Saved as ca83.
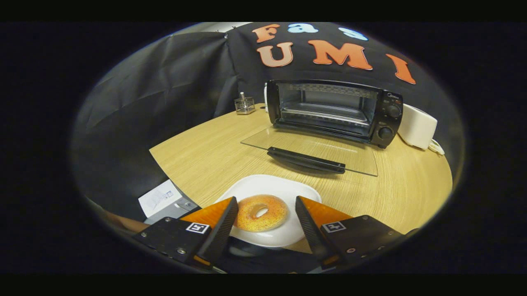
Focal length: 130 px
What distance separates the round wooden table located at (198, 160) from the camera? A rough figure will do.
About 34 cm.
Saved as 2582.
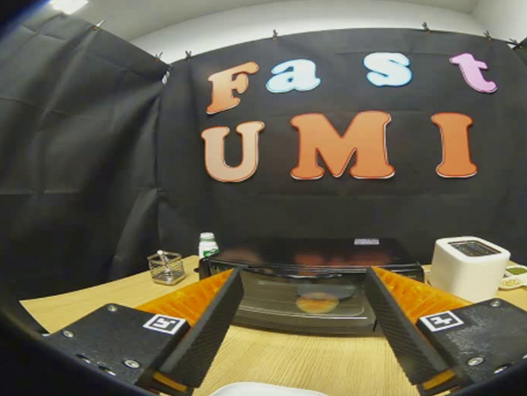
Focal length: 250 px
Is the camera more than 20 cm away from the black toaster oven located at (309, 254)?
Yes.
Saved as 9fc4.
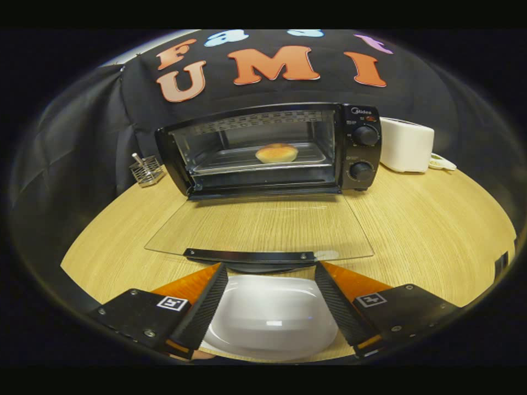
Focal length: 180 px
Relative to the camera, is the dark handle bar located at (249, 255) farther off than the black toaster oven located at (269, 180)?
No.
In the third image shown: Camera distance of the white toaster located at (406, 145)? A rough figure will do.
About 30 cm.
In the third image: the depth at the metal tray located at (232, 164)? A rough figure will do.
About 34 cm.
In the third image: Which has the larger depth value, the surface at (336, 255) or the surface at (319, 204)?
The surface at (319, 204).
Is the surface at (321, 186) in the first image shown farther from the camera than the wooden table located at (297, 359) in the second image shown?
No.
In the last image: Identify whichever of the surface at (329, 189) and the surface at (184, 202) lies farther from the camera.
The surface at (184, 202).
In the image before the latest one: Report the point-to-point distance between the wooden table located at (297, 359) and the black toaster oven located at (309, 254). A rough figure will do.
About 22 cm.
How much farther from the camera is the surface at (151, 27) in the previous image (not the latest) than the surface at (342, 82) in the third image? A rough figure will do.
121 cm.
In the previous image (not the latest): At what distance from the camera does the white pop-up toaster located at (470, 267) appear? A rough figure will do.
About 32 cm.
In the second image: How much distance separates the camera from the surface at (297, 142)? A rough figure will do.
About 87 cm.
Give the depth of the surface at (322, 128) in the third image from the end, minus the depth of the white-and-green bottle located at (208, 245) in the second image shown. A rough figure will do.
-31 cm.
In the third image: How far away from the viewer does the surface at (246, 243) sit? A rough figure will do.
About 24 cm.
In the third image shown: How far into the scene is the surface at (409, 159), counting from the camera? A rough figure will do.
About 31 cm.
